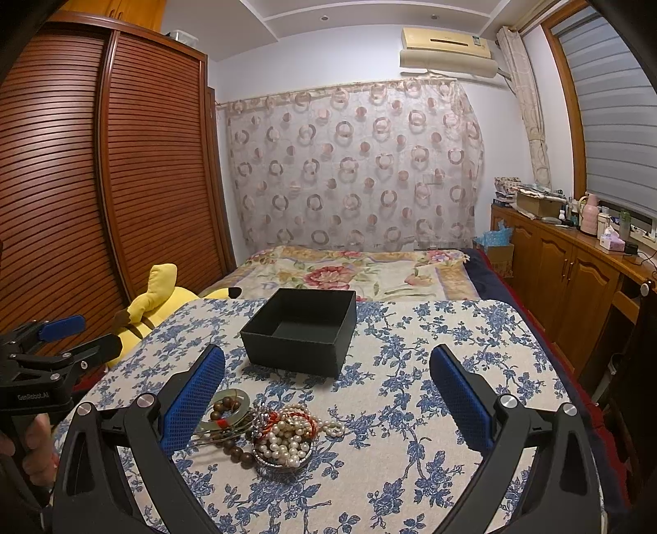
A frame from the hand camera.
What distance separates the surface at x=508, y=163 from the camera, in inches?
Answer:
65.9 in
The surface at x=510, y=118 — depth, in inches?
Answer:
58.2 in
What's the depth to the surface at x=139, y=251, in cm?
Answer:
82.2 cm
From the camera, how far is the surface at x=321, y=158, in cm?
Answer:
202.3 cm
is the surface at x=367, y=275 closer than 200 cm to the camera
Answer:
yep
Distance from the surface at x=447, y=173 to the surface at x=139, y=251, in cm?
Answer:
219.5 cm
